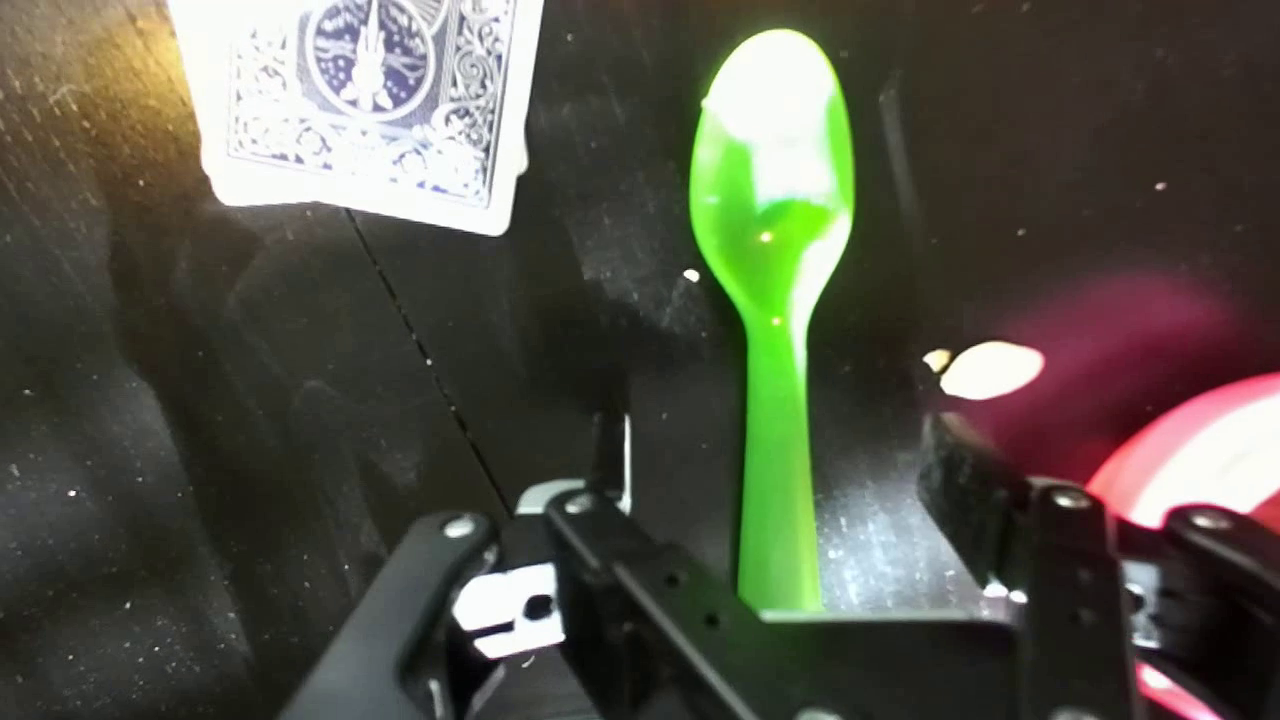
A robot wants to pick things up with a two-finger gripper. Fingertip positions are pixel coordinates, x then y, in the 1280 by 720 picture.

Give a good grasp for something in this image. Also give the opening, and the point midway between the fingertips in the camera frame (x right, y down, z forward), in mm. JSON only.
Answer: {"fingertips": [[658, 321], [866, 379]], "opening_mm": 49, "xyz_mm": [26, -3, 163]}

